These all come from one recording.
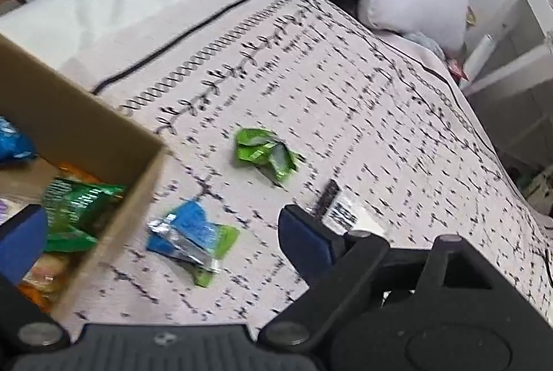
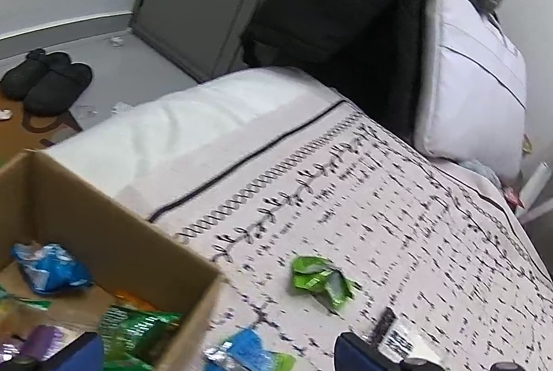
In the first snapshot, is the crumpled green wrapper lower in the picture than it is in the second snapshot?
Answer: No.
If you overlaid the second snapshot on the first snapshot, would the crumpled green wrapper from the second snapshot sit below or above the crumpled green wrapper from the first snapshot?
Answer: Below.
